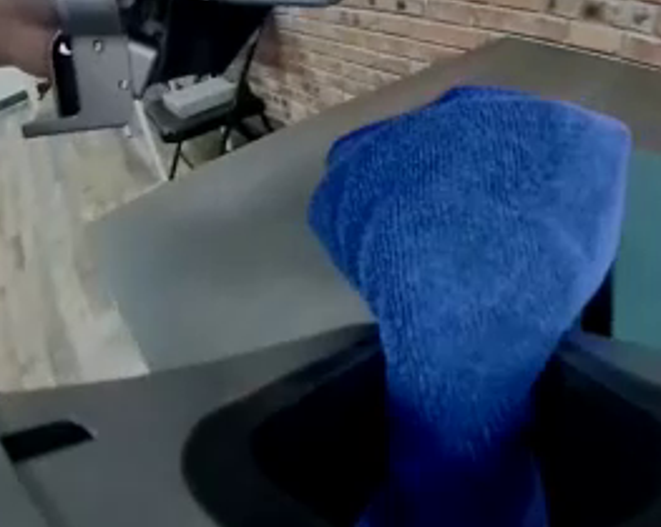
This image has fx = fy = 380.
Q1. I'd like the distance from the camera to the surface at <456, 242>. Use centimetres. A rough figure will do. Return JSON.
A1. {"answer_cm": 8}

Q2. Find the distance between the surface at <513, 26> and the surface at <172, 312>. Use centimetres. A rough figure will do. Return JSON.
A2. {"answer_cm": 79}

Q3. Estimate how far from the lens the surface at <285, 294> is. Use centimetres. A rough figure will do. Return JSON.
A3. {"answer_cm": 27}

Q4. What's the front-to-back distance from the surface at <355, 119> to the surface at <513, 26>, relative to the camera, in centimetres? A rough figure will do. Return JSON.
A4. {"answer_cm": 19}

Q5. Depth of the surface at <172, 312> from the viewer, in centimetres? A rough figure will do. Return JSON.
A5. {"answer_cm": 28}

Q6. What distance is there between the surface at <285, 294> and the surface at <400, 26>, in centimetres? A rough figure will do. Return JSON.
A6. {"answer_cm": 88}

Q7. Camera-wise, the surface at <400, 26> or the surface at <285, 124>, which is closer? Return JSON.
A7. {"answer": "surface at <400, 26>"}

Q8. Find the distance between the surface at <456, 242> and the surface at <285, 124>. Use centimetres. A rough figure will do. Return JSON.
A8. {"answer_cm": 170}

